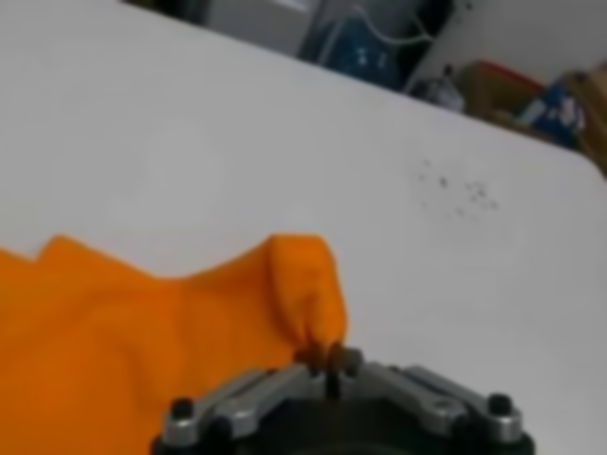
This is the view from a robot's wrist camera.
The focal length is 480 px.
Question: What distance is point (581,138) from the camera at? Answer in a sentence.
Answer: The camera is 1.87 m from point (581,138).

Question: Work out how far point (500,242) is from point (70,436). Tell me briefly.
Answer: 0.45 m

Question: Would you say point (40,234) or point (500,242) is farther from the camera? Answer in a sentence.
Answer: Point (500,242) is deeper.

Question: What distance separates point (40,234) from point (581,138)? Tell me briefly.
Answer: approx 2.02 m

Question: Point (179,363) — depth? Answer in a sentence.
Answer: Its depth is about 0.29 m.

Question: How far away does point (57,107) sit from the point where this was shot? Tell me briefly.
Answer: Approximately 0.40 m.

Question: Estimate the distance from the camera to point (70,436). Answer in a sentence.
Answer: It's 0.26 m away.

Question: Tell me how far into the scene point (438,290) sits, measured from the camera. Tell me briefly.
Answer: 0.44 m, roughly.

